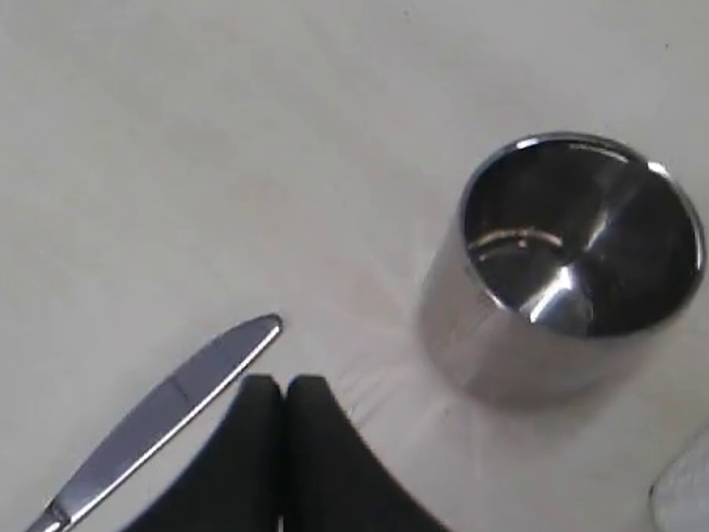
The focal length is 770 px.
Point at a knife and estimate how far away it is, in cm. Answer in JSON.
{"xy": [172, 404], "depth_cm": 27.3}
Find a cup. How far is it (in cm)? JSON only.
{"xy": [564, 262], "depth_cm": 28.8}
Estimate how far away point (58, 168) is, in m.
0.32
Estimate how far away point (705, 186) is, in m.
0.31
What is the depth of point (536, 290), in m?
0.29
